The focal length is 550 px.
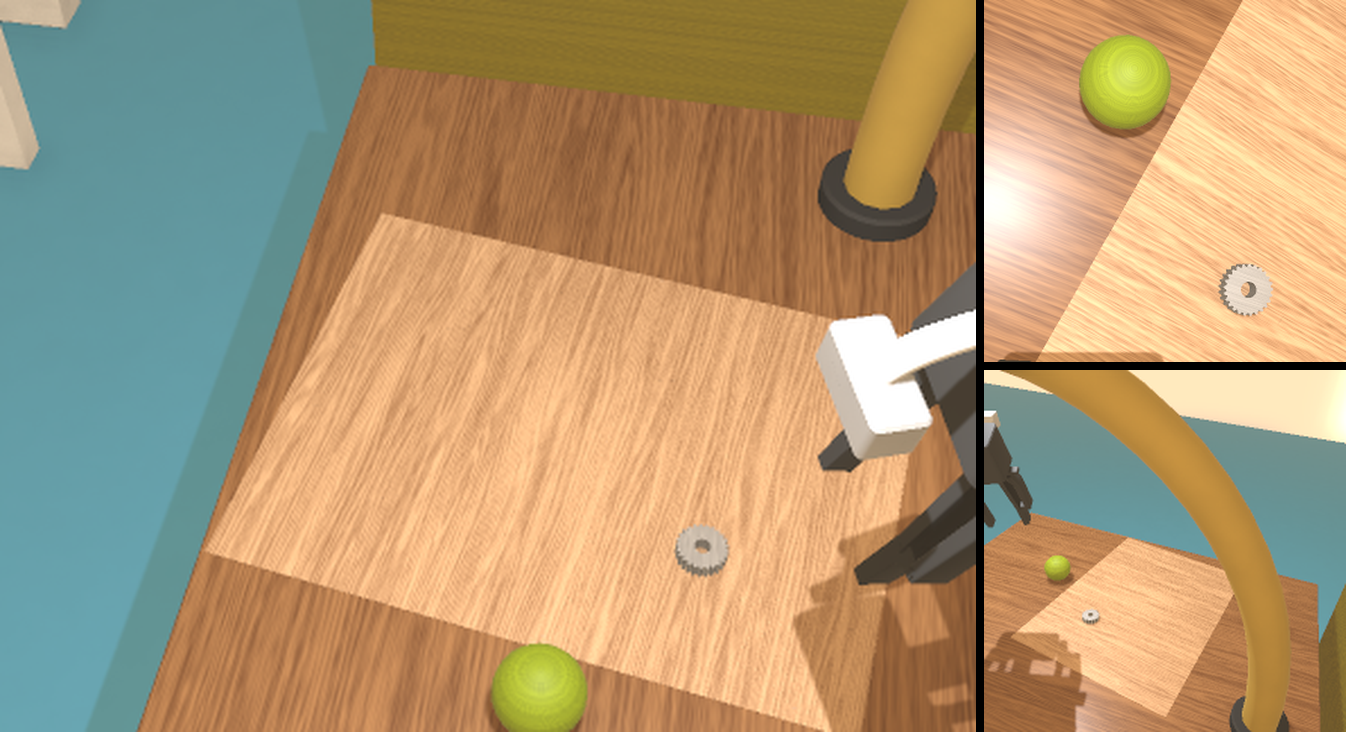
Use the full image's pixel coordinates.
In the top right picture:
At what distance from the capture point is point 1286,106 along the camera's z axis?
407mm

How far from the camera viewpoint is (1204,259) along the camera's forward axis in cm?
37.8

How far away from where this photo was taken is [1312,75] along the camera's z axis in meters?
0.415

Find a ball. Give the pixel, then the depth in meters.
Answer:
(1125, 82), 0.320 meters

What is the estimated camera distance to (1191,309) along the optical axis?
37.1 cm

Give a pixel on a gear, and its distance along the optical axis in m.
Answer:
(1256,289), 0.374 m

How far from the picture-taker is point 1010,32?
14.23 inches
